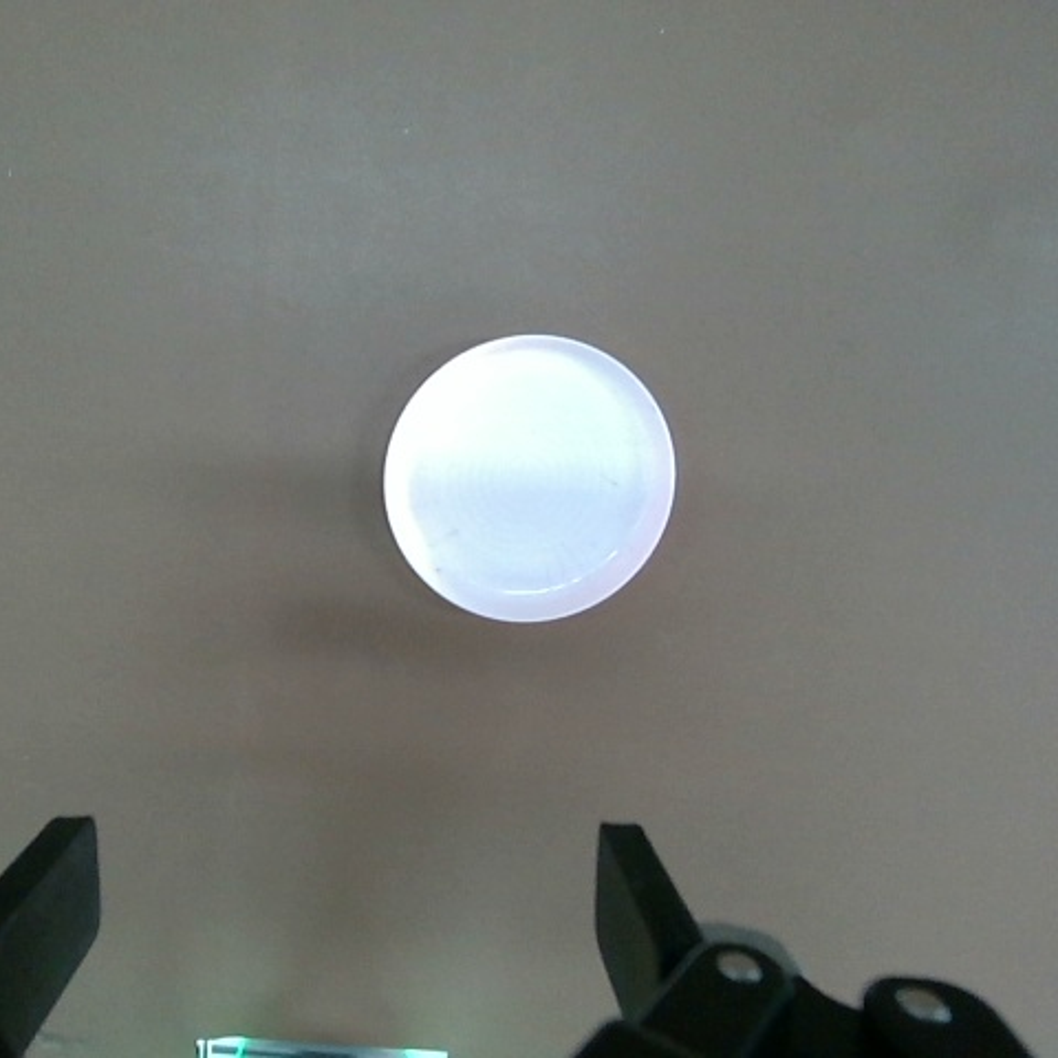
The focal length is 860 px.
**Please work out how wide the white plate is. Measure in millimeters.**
184 millimeters

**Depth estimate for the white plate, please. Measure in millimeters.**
550 millimeters

